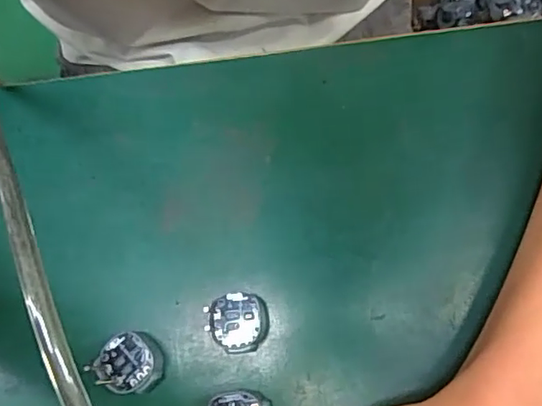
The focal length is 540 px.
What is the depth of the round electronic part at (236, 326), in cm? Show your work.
Endpoints: (204, 327), (268, 327)
True size ≈ 3.0 cm
Apparent size = 268 - 204 = 64 px
Distance = focal length · true size / apparent size = 540 · 3.0 / 64 = 25.3 cm
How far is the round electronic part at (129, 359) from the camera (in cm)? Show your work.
Endpoints: (83, 367), (164, 367)
True size ≈ 3.8 cm
Apparent size = 164 - 83 = 81 px
Distance = focal length · true size / apparent size = 540 · 3.8 / 81 = 25.3 cm
